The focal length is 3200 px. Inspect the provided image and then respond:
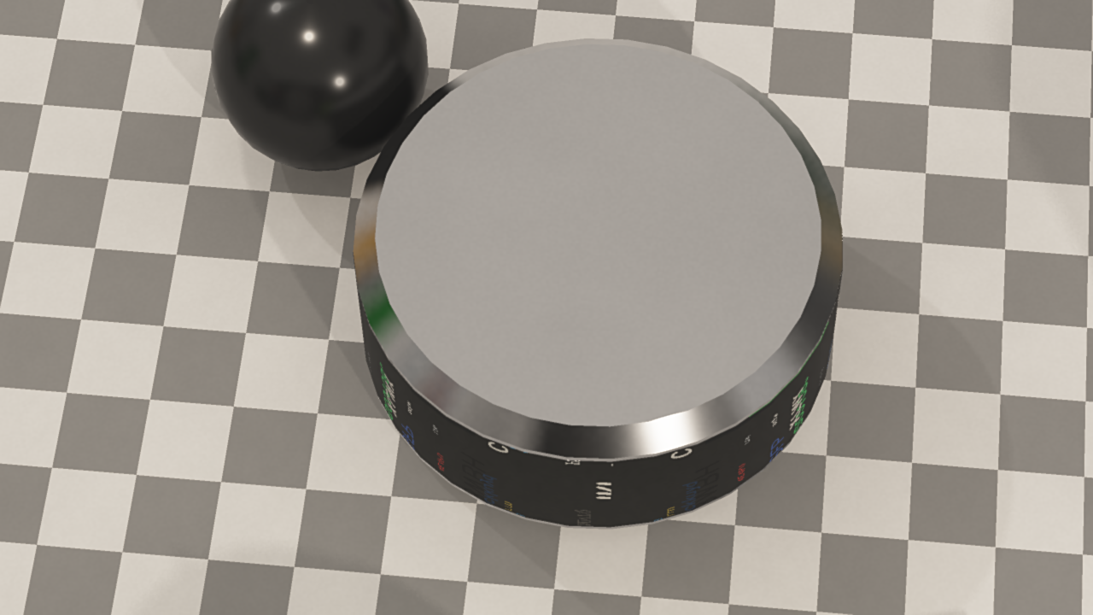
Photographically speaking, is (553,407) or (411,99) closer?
(553,407)

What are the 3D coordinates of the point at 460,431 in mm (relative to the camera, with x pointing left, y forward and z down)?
(15, 540, 21)

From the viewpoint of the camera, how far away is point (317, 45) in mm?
567

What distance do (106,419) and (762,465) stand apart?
11.8 centimetres

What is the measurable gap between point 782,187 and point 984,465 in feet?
0.20

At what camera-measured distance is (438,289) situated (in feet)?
1.79

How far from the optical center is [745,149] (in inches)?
22.00

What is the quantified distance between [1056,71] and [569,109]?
0.10 metres

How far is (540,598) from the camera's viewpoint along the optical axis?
0.56 meters

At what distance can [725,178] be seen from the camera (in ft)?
1.82

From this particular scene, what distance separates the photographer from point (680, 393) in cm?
53.5

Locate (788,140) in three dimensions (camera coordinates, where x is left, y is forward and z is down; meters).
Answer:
(-0.042, 0.560, -0.029)

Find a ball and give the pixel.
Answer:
(318, 76)

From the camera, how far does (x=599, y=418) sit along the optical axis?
1.748ft

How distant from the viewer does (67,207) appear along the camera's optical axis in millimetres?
596

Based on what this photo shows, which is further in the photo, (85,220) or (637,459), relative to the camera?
(85,220)

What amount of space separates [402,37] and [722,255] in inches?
2.91
